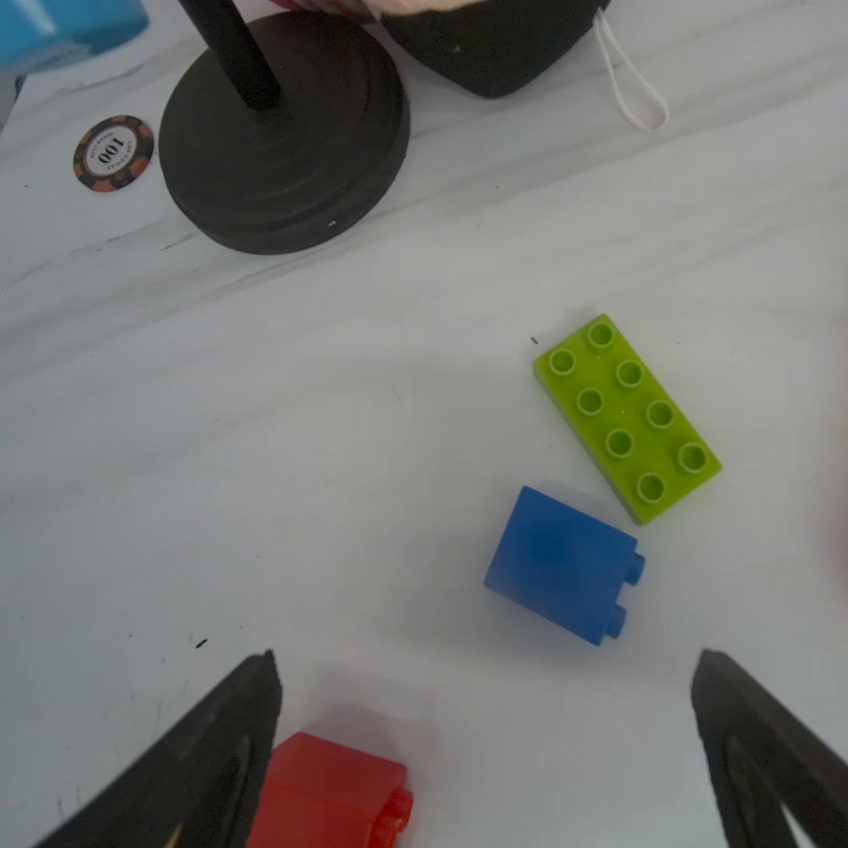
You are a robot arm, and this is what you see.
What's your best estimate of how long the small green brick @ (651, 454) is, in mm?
About 62 millimeters
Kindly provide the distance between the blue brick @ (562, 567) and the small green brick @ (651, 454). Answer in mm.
About 45 millimeters
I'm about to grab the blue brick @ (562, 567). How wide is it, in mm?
About 38 millimeters
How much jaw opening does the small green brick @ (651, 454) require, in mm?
About 32 millimeters
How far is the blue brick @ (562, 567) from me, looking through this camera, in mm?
About 144 millimeters
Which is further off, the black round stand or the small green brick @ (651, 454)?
The black round stand
